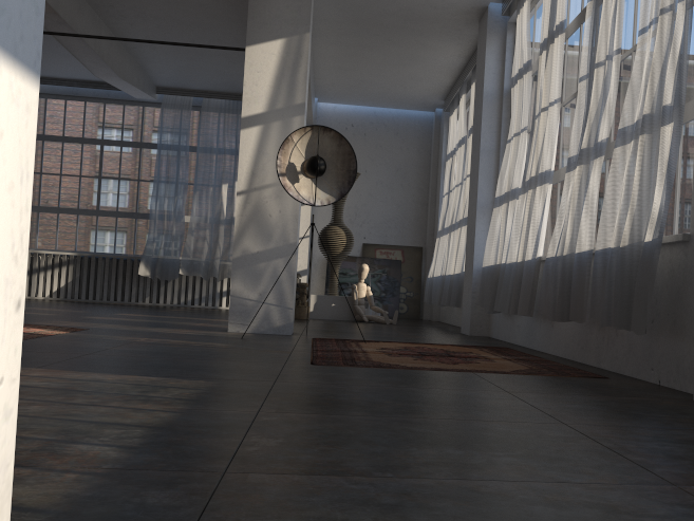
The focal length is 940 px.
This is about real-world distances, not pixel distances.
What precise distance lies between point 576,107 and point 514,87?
312 centimetres

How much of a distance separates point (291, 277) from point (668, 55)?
4.53 metres

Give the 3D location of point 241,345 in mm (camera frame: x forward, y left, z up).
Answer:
(7051, 772, -627)

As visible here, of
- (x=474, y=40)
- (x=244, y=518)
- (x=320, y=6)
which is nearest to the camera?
(x=244, y=518)

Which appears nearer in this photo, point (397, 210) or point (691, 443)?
point (691, 443)

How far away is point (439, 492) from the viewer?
2069 millimetres

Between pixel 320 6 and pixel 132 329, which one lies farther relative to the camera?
pixel 320 6

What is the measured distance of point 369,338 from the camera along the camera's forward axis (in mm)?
9036

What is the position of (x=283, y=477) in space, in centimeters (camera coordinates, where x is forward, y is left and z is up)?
(219, 14, -50)

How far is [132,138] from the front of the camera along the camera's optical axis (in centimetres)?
1786

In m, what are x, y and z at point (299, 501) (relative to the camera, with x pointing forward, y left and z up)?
(1.94, 0.10, -0.50)

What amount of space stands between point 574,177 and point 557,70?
5.22 feet

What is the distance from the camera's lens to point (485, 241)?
11102mm

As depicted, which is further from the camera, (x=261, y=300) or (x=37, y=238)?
(x=37, y=238)

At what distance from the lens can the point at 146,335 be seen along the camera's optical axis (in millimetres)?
7668

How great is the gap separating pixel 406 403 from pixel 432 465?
1376mm

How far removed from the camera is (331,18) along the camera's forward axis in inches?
485

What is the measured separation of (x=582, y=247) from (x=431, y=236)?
1111 cm

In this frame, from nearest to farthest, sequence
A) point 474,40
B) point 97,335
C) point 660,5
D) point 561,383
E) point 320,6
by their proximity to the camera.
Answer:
point 561,383
point 660,5
point 97,335
point 320,6
point 474,40

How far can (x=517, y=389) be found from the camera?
459 cm

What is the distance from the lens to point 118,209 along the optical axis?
17811mm

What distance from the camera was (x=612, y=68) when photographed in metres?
6.53

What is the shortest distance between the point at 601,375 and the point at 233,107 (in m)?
13.0
